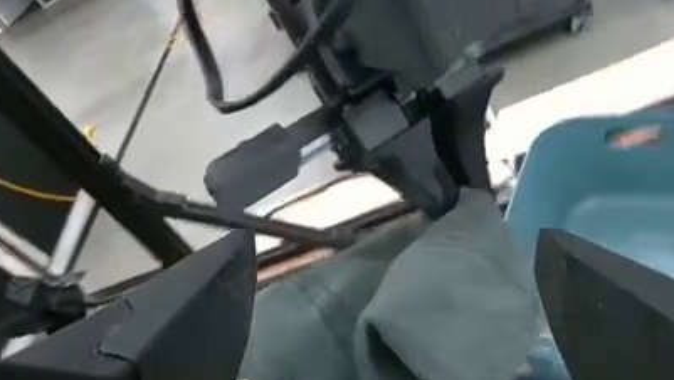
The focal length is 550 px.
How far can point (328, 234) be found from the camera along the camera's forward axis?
0.714 metres

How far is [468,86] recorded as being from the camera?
0.235 m

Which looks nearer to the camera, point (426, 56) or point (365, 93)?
point (426, 56)

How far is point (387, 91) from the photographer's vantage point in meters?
0.227

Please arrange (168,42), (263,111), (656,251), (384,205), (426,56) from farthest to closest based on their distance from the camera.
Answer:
(168,42)
(263,111)
(384,205)
(656,251)
(426,56)

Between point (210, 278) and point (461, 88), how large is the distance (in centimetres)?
18.0

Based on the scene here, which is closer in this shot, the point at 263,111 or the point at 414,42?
the point at 414,42

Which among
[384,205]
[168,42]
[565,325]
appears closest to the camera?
[565,325]

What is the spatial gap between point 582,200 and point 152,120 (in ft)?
11.062

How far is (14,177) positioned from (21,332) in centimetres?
242.4

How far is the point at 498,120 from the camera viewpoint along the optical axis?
817mm

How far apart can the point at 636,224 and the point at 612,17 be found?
6.632 ft

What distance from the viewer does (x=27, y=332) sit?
781 millimetres

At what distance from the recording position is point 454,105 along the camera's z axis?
237 millimetres

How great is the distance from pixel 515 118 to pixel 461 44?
2.177ft

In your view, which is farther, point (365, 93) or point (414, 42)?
point (365, 93)

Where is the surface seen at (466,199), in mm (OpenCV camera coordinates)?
(58, 4, 245)

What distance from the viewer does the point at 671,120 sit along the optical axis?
1.734ft

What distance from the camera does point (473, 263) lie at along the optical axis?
20.6 centimetres

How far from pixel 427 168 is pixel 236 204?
0.278 feet

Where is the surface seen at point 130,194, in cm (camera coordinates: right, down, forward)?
(-24.3, 0.4, 64.0)

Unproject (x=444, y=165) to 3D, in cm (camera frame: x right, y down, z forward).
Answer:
(4.9, -1.1, 24.8)

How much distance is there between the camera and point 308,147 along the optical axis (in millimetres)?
217
